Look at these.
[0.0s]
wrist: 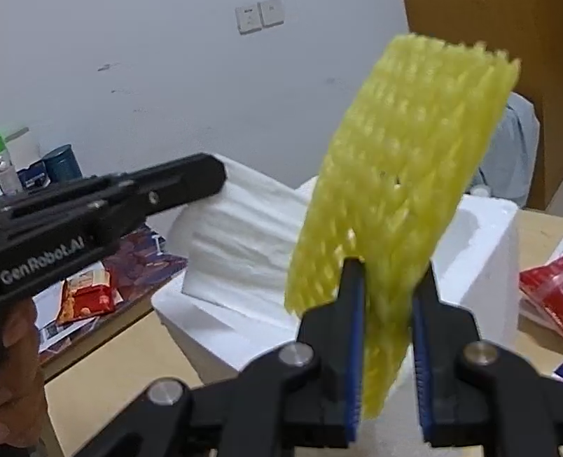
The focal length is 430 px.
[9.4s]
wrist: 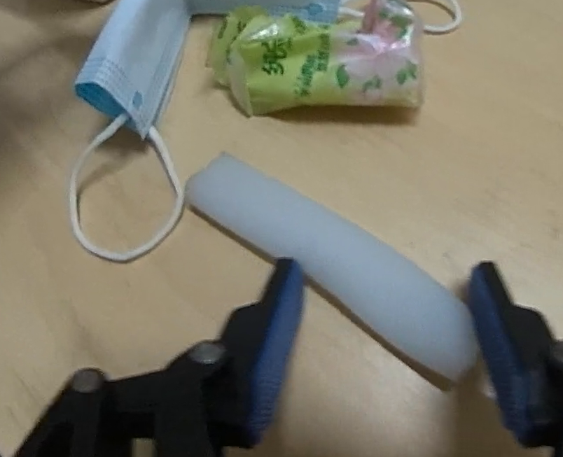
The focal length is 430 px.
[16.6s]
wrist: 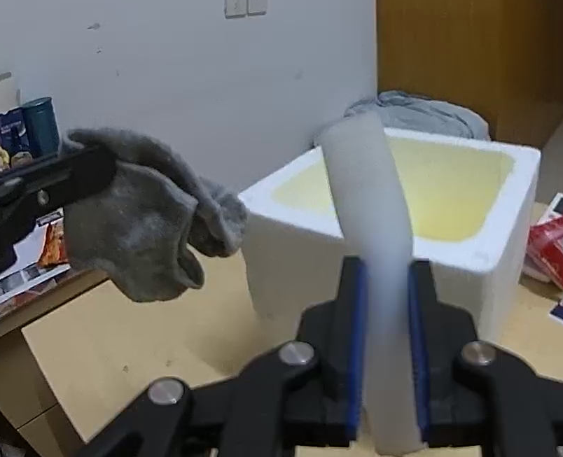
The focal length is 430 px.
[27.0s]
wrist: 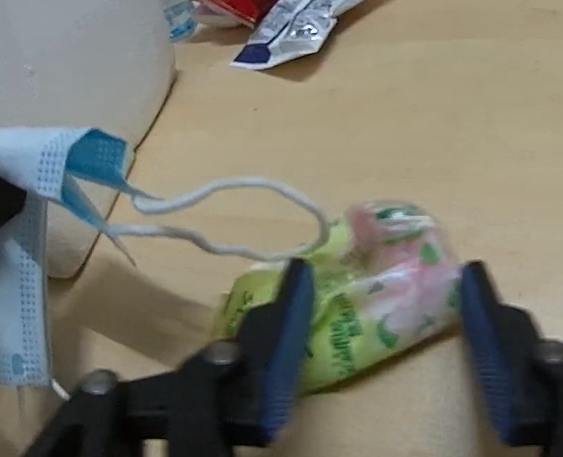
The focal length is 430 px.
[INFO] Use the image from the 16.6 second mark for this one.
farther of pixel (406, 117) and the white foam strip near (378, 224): pixel (406, 117)
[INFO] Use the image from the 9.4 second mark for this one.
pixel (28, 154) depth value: 18 cm
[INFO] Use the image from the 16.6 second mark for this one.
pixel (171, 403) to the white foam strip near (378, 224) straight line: 8 cm
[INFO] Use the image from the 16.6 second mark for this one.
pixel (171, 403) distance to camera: 7 cm
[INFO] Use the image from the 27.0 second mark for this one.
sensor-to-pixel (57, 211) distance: 20 cm
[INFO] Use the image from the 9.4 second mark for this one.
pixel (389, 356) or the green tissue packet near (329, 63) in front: pixel (389, 356)
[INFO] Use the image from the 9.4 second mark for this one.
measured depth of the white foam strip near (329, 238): 13 cm
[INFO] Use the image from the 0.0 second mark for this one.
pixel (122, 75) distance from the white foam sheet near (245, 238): 100 cm
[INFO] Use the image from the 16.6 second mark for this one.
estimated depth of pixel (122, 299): 47 cm
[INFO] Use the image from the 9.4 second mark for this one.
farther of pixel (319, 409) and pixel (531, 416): pixel (319, 409)
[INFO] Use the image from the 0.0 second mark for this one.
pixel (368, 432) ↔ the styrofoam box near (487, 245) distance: 12 cm
